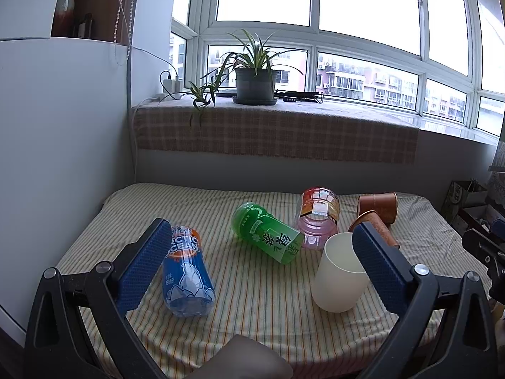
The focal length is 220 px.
Exceeds 4 cm in width: the green bottle at 266,237?
A) Yes B) No
Answer:
A) Yes
From where the camera stands, is the green bottle at 266,237 or the cream cup closer?
A) the cream cup B) the green bottle
Answer:
A) the cream cup
Which is closest to the camera between the blue bottle at 186,273 and the pink bottle at 318,221?
A) the pink bottle B) the blue bottle
Answer:
B) the blue bottle
